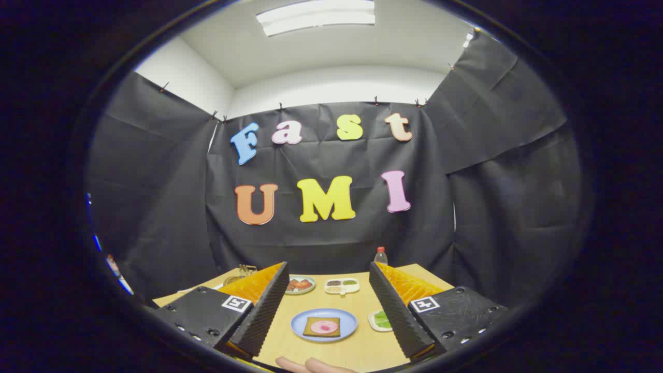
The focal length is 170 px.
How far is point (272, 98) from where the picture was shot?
4.733 ft

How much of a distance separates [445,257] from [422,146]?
3.149ft

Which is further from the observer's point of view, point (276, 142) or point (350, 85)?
point (350, 85)

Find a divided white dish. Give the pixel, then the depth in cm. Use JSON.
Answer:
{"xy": [342, 285], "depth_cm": 66.5}

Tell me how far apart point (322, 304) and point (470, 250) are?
37.52 inches

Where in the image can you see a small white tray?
(374, 325)

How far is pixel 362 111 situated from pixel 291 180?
827 mm

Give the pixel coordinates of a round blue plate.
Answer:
(299, 327)

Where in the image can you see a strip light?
(316,17)

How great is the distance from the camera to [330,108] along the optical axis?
1.18m

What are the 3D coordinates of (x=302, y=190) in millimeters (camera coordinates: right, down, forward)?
(-221, 6, 1069)

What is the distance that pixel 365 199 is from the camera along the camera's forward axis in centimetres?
106.5

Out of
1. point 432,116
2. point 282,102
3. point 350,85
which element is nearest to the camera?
point 432,116

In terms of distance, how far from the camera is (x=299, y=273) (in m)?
0.94

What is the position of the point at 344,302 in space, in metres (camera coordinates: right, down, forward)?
(0.032, 0.519, 0.523)

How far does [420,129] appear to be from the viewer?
110.6 cm

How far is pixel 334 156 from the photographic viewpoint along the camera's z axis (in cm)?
111.2

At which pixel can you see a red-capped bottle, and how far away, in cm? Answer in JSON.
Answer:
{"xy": [380, 256], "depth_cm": 66.1}

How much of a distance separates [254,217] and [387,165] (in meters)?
0.99

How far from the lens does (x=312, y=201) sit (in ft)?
3.47

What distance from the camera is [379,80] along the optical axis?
139.8cm

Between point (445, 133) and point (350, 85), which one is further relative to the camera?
point (350, 85)

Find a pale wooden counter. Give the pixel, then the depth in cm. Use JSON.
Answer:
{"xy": [357, 303], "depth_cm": 50.6}
